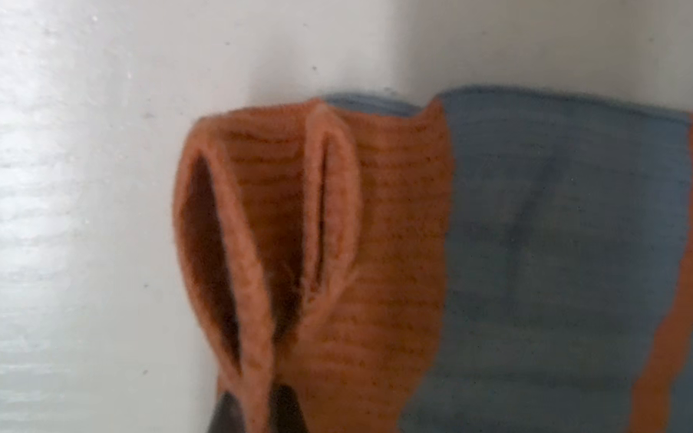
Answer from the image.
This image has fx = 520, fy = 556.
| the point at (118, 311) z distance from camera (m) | 0.113 |
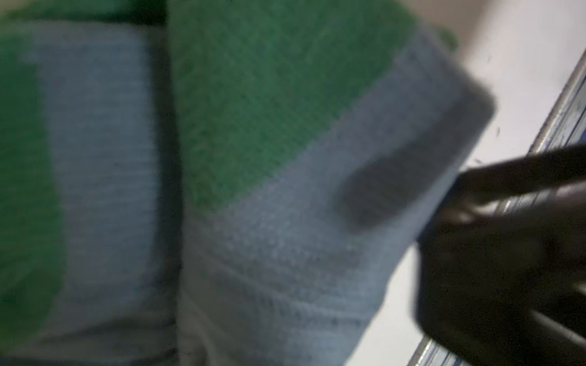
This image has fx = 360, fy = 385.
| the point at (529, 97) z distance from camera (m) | 0.188 |
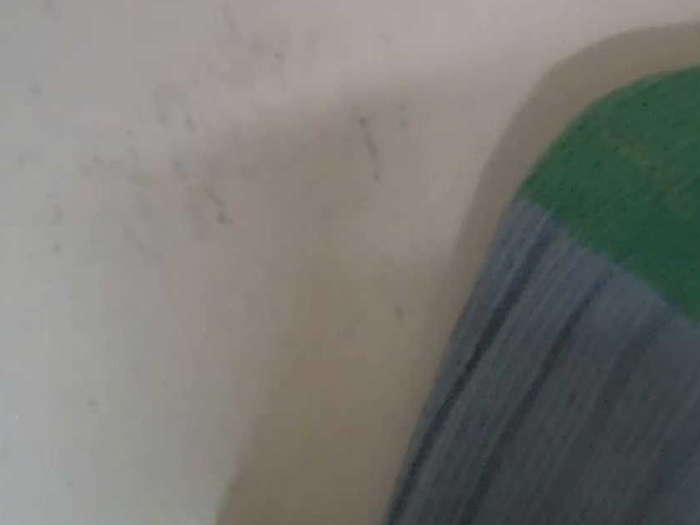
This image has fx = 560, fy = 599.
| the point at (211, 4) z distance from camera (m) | 0.094 |
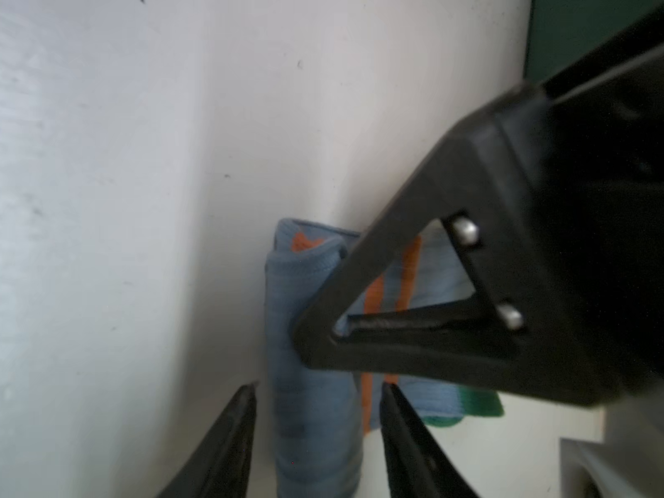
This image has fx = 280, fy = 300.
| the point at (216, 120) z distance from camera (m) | 0.092 |
